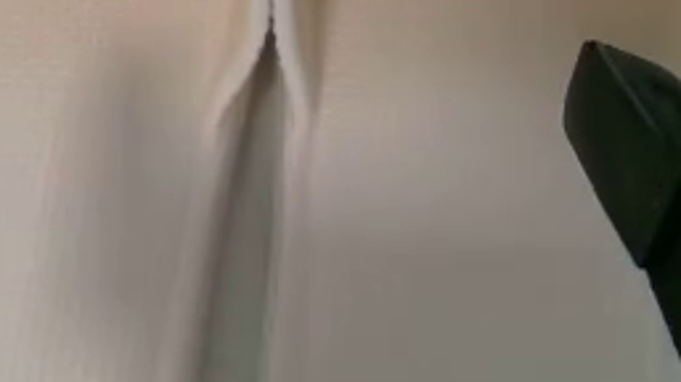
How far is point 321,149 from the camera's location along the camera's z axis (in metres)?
0.191

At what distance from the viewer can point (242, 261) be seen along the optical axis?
186 millimetres

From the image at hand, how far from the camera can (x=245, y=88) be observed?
0.199 meters

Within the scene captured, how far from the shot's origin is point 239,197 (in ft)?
0.629

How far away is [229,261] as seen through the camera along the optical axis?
0.187 metres

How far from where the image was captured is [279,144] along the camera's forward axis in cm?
19.6

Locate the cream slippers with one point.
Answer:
(396, 221)

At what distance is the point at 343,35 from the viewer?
0.653ft

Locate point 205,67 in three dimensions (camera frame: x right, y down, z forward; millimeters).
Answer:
(-32, -29, 199)

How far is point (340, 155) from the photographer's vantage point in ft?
0.627
